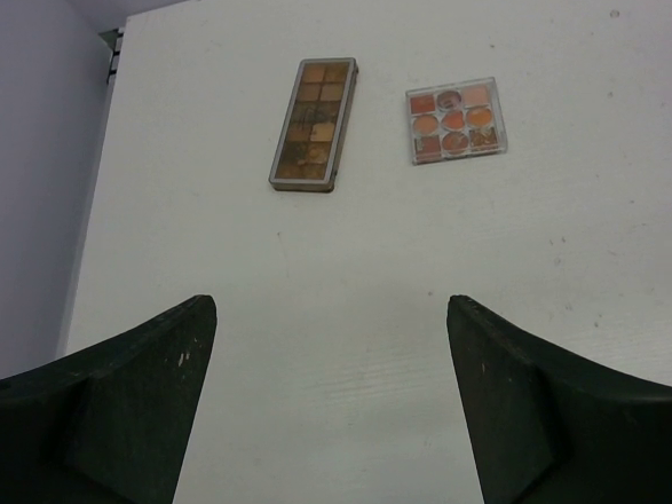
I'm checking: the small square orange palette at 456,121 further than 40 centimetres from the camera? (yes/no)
no
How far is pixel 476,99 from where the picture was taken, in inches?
13.6 inches
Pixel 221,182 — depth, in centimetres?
37.8 centimetres
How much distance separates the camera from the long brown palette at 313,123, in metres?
0.370 metres
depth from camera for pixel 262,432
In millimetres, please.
286 millimetres
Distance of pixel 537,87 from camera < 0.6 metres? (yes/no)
yes
